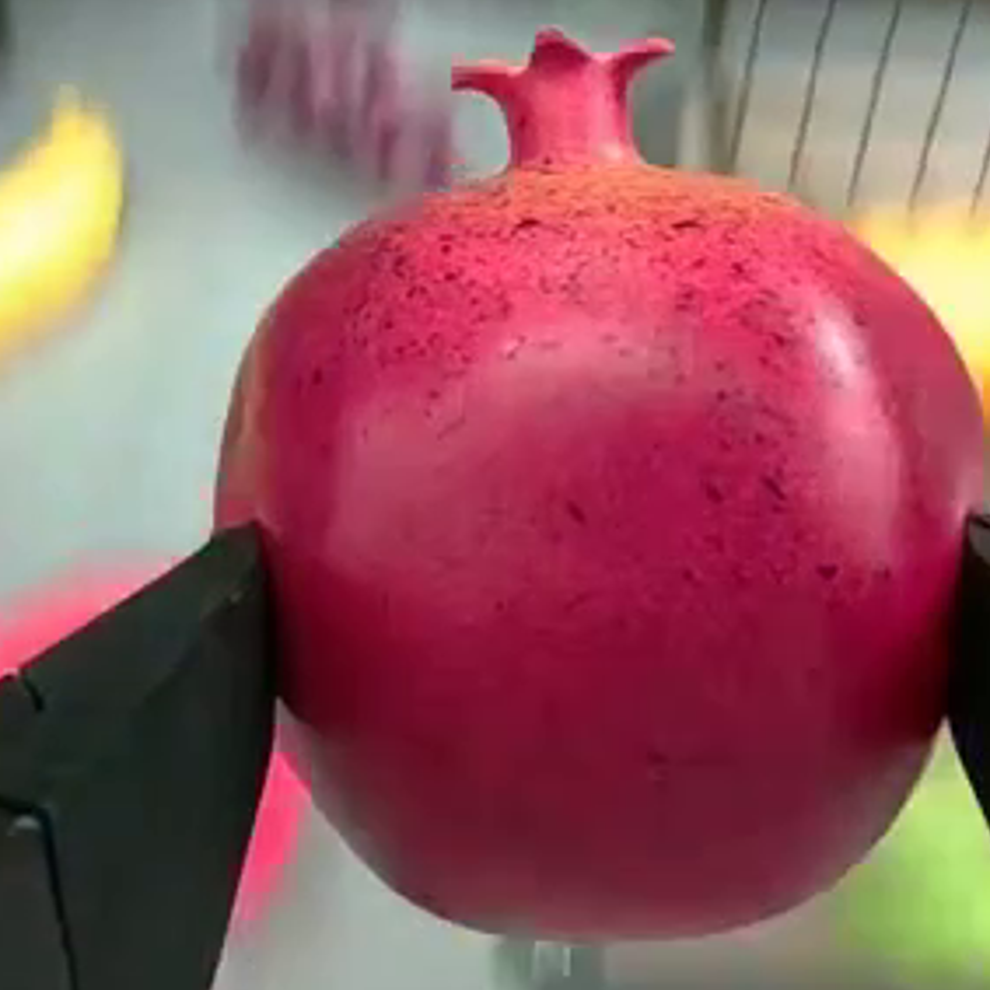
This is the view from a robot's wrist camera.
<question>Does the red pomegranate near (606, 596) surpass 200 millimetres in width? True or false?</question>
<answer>False.</answer>
